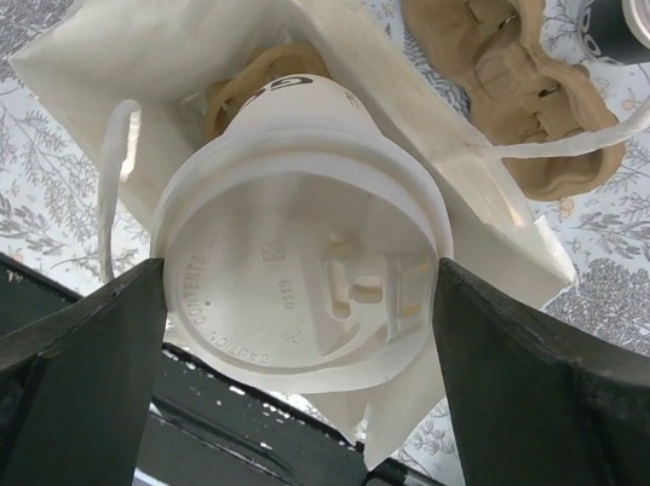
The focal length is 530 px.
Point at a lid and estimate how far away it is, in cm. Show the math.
Position in the image: (302, 241)
Edges: (156, 217), (433, 290)
Size in the image = sqrt((433 - 156)^2 + (290 - 217)^2) = 286 px
True size ≈ 7.6 cm
Distance = focal length * true size / size in the image = 530 * 7.6 / 286 = 14.1 cm
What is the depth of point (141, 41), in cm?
22.7
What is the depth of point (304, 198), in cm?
13.1
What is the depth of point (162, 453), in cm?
49.9
